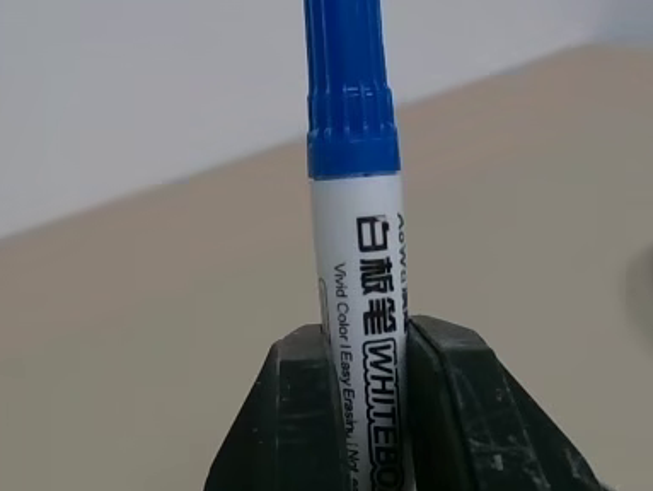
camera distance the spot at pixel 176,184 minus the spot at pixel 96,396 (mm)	258
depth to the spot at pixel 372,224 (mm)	87
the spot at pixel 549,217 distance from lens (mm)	466
